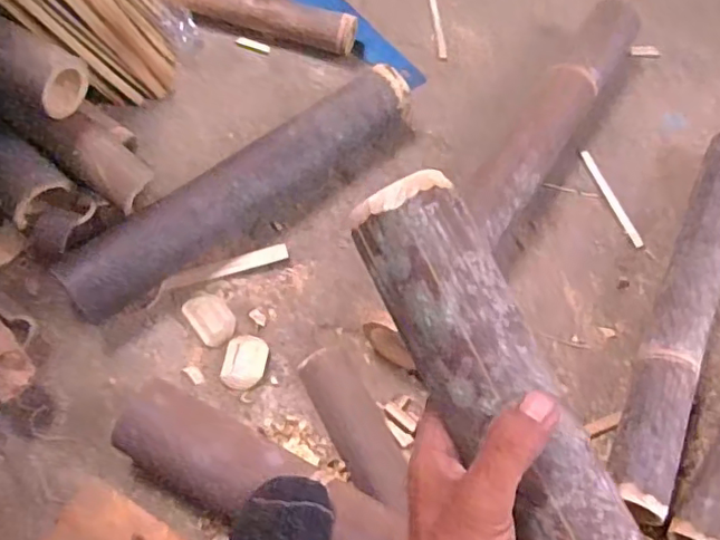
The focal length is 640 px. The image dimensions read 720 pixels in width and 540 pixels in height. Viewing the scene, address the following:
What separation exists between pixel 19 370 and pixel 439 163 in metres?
0.568

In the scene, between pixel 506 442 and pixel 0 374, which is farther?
pixel 0 374

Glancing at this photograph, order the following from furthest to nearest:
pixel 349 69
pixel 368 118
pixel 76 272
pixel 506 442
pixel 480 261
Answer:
pixel 349 69 → pixel 368 118 → pixel 76 272 → pixel 480 261 → pixel 506 442

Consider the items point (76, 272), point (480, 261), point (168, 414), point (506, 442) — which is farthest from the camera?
point (76, 272)

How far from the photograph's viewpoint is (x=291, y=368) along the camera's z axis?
0.736 metres

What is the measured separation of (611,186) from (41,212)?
0.734m

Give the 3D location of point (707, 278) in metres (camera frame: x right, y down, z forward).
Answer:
(0.413, 0.010, 0.764)

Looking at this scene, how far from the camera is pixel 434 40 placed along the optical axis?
1004 millimetres

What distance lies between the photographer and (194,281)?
76.8 cm

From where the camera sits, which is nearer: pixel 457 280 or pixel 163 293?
pixel 457 280

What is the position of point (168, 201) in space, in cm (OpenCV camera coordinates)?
(-22.8, -8.1, 76.1)

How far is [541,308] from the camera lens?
80.2cm

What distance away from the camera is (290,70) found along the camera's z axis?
95.2 centimetres

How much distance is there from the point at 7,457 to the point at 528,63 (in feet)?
2.937

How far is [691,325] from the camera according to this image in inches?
29.34

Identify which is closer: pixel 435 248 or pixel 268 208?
pixel 435 248

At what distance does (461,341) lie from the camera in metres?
0.322

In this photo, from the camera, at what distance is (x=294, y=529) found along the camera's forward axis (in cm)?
57.4

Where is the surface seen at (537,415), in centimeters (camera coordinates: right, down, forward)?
(8.5, 7.0, 30.9)

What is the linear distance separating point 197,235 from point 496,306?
1.694 feet

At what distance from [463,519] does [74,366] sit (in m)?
0.552

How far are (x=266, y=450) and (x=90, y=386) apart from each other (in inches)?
8.84

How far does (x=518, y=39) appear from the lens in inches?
41.15
